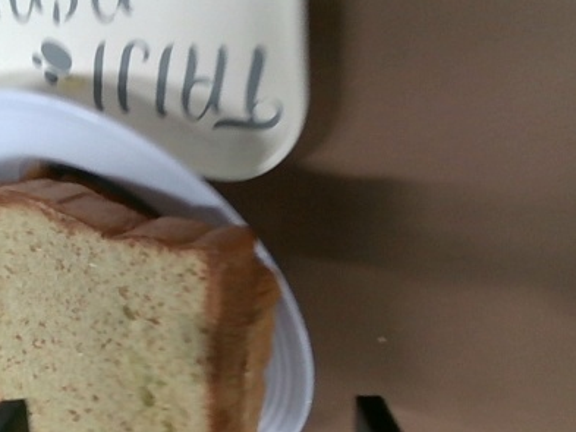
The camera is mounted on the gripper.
Judging from the image, how far is the plate seen at <290, 360> from the spot at <381, 47>?
[A] 19.5 centimetres
[B] 12.0 centimetres
[B]
Quick one: depth of the slice seen at <97, 331>?
[A] 19.3 centimetres
[B] 10.1 centimetres
[A]
Report the depth value at the plate seen at <290, 360>.
[A] 22.2 centimetres
[B] 10.7 centimetres
[A]
Tell me how far into the scene the spot at <381, 47> sits, measured from the camera.
[A] 27.7 centimetres
[B] 18.0 centimetres
[B]
What is the Euclidean distance between the slice seen at <97, 331> and the spot at <480, 299>?
[A] 14.0 centimetres
[B] 7.6 centimetres
[A]
need distance the spot at <205, 2> to the spot at <465, 314>
[A] 21.9 centimetres
[B] 15.0 centimetres
[B]
Guess how far the spot at <252, 85> is from the lens.
[A] 28.1 centimetres
[B] 19.6 centimetres
[B]
